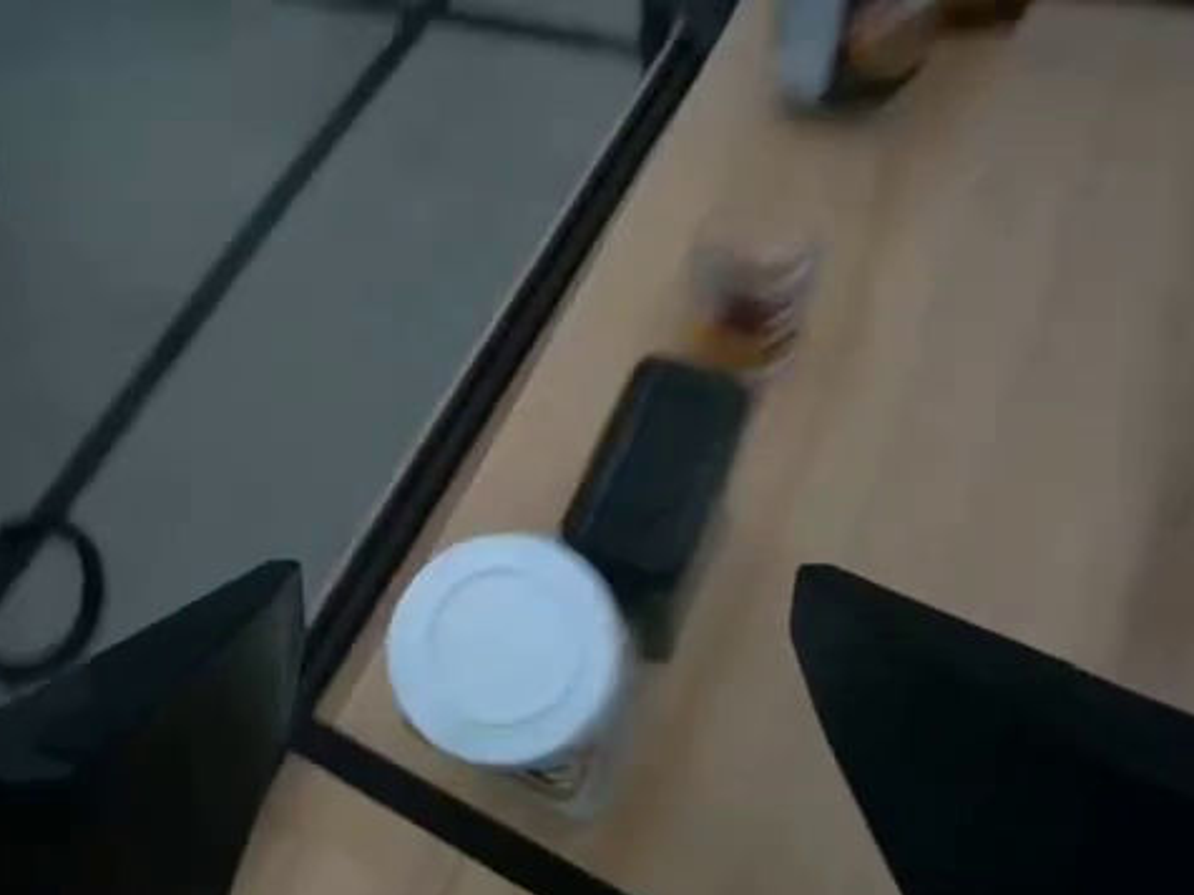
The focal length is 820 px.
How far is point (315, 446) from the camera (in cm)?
140.9
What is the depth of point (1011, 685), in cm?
7.1
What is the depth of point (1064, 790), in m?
0.06
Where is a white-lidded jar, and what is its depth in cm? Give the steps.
Pixel: (509, 642)
Edges: (388, 640), (626, 660)
Span in the image = sqrt((626 - 388)^2 + (660 - 640)^2) = 239 px
True span ≈ 4.5 cm
Depth = focal length * true span / span in the image = 820 * 4.5 / 239 = 15.4 cm
